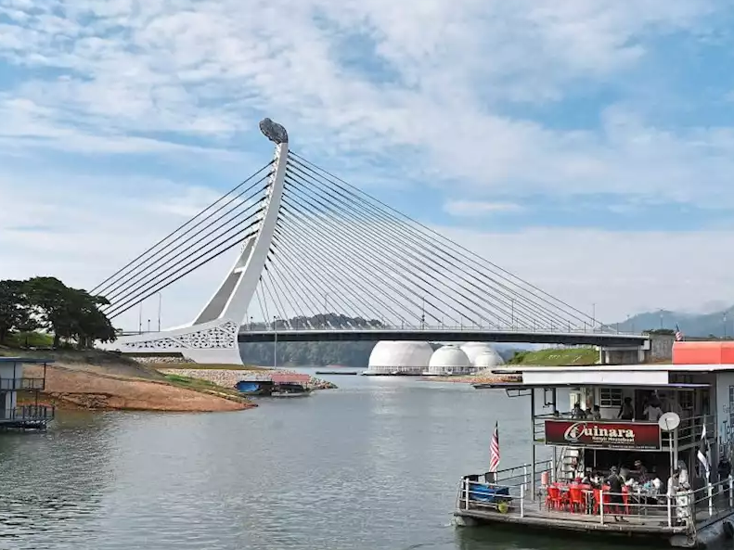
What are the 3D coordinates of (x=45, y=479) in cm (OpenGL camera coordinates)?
(-1449, -922, -3994)

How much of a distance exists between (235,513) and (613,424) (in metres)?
13.9

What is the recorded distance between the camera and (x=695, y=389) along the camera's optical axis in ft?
95.0

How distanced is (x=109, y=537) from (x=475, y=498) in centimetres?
1170

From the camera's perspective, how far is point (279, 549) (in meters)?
26.5

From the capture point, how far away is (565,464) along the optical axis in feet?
98.5

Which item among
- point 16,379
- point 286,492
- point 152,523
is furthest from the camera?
point 16,379

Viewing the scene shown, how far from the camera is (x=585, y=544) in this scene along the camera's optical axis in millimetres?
26310

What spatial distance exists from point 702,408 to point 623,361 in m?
29.9

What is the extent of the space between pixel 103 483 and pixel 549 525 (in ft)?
68.7

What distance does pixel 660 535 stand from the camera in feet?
84.3

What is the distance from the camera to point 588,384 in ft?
91.5

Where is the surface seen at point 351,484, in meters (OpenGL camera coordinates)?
(-0.70, -9.30, -39.42)

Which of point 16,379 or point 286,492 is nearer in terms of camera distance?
point 286,492

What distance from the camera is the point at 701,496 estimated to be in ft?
93.2

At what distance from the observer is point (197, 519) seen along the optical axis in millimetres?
31098

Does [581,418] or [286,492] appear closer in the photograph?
[581,418]

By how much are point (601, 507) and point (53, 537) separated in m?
16.8

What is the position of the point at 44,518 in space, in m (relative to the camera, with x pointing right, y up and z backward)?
(-11.34, -8.54, -31.04)

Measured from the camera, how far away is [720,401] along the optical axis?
2991 cm

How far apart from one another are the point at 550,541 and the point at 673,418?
5.17 m

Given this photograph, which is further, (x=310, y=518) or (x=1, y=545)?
(x=310, y=518)

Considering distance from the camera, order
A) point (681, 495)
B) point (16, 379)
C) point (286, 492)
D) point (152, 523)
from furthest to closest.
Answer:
point (16, 379)
point (286, 492)
point (152, 523)
point (681, 495)
